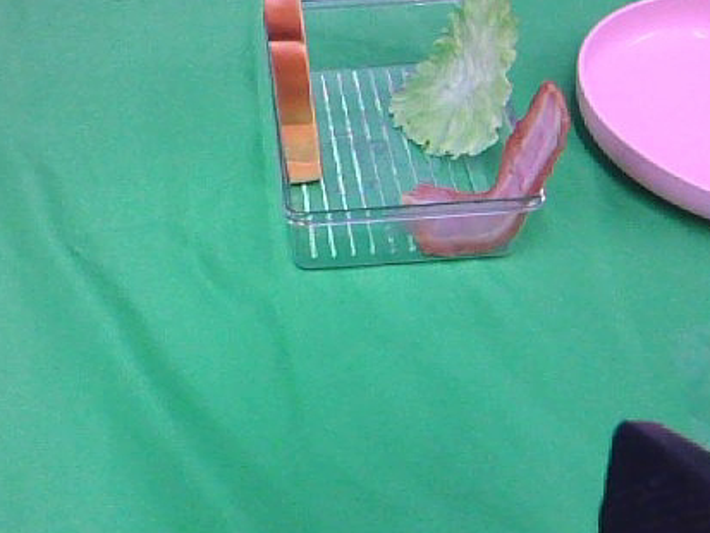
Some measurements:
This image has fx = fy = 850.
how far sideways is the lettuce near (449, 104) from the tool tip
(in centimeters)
Right 12.0 cm.
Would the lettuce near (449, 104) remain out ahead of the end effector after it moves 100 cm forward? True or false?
False.
